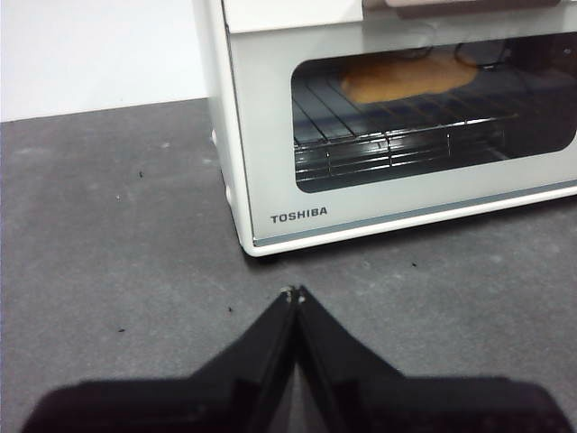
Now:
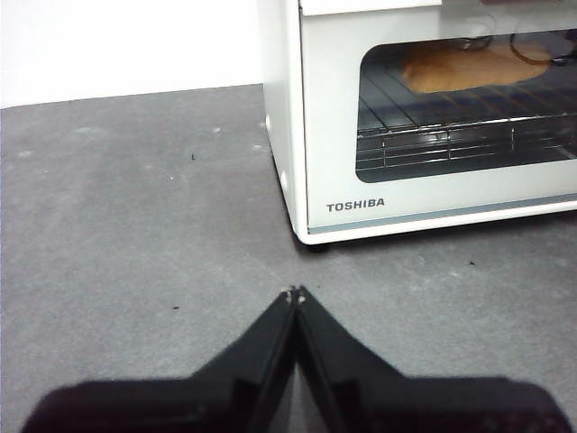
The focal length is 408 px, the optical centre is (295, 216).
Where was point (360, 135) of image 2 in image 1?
[300, 147]
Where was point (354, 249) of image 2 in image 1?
[303, 258]
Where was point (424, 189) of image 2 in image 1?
[364, 197]
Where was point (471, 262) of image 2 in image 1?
[413, 264]
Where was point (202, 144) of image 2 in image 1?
[151, 161]
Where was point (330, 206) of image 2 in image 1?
[274, 217]
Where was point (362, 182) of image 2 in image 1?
[304, 192]
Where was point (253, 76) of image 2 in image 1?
[199, 90]
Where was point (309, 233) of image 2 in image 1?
[255, 245]
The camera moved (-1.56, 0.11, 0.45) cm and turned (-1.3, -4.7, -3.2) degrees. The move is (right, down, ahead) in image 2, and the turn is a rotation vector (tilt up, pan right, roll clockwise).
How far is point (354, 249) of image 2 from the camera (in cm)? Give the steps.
In image 1: (303, 258)
Lens distortion: small
With the camera's turn undone = (303, 258) rotated by (1.3, 4.7, 3.2) degrees = (334, 250)
Shift in x = 334 - 354 = -20 px
Pixels from centre = 334 - 295 = 39 px
Depth = (focal length · move right - pixels from centre · move ahead) / shift = (408 · (-1.56) - 39 · 0.45) / (-20) = (-636.48 - 17.55) / (-20) = -654.03 / (-20) = 32.7 cm
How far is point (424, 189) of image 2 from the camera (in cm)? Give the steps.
In image 1: (364, 197)
Lens distortion: small
With the camera's turn undone = (364, 197) rotated by (1.3, 4.7, 3.2) degrees = (400, 192)
Shift in x = 400 - 424 = -24 px
Pixels from centre = 400 - 295 = 105 px
Depth = (focal length · move right - pixels from centre · move ahead) / shift = (408 · (-1.56) - 105 · 0.45) / (-24) = (-636.48 - 47.25) / (-24) = -683.73 / (-24) = 28.5 cm
